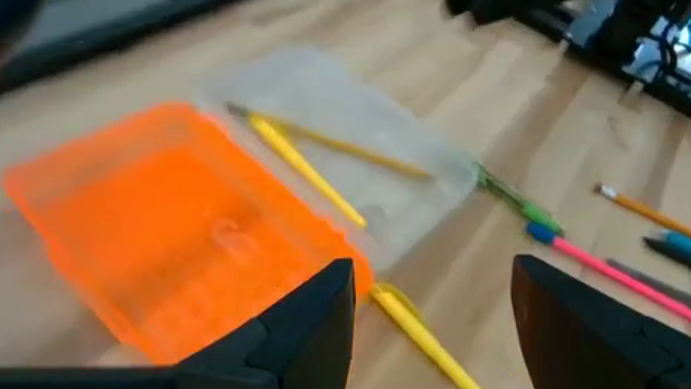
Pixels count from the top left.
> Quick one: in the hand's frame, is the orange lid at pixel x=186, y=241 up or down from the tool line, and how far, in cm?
Move the gripper 9 centimeters down.
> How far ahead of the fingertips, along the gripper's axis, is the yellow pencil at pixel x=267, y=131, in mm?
About 301 millimeters.
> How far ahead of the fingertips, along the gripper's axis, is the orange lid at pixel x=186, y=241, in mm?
About 202 millimeters.
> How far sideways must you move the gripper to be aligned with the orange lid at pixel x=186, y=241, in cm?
I'd say 15 centimeters left.
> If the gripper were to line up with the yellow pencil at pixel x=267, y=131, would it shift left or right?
It's left for the yellow pencil at pixel x=267, y=131.
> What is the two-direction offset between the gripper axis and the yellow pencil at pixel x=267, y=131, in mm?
You'd move 118 millimeters left and 31 millimeters down.
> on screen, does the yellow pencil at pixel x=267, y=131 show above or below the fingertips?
In the image, the yellow pencil at pixel x=267, y=131 is above the fingertips.
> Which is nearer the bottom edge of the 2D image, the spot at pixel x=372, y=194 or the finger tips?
The finger tips are closer to the bottom edge than the spot at pixel x=372, y=194.
